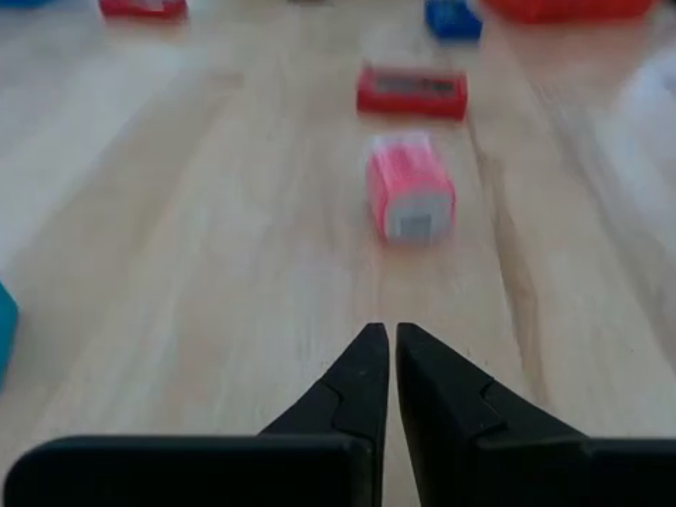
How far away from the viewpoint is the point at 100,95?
0.909 feet

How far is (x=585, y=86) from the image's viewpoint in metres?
0.30

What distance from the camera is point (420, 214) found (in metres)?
0.17

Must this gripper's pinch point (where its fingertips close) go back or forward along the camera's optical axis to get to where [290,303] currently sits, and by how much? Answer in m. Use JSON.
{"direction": "forward", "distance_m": 0.051}

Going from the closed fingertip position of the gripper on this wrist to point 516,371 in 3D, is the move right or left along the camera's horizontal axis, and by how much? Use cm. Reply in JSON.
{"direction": "right", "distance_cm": 4.4}

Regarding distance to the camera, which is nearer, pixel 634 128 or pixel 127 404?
pixel 127 404

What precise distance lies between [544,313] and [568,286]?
18 mm

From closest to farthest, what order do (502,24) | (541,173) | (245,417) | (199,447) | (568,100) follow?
1. (199,447)
2. (245,417)
3. (541,173)
4. (568,100)
5. (502,24)

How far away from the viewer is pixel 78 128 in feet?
0.81

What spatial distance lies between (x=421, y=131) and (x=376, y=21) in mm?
189

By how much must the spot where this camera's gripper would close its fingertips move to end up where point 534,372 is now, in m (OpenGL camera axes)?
(0.049, -0.017, -0.031)

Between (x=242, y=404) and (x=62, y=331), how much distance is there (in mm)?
68

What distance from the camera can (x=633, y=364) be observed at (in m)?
0.14

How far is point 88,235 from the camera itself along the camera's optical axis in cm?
18.5

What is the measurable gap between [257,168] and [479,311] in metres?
0.12

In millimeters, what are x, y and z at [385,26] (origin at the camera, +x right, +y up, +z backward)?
(39, 188, -378)

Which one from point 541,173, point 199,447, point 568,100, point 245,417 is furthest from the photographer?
point 568,100

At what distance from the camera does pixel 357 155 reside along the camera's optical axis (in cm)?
23.1

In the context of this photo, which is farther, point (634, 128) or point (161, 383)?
point (634, 128)

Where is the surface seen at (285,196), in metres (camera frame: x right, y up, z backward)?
(-0.024, 0.025, -0.205)

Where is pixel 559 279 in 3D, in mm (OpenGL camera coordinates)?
(84, -10, -170)

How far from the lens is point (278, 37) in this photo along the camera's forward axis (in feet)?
1.16

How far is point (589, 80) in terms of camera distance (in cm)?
30.5

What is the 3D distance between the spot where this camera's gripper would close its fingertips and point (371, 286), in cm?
5.8

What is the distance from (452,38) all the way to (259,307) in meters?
0.29

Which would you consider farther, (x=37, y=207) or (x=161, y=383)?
(x=37, y=207)

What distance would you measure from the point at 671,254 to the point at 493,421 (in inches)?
6.57
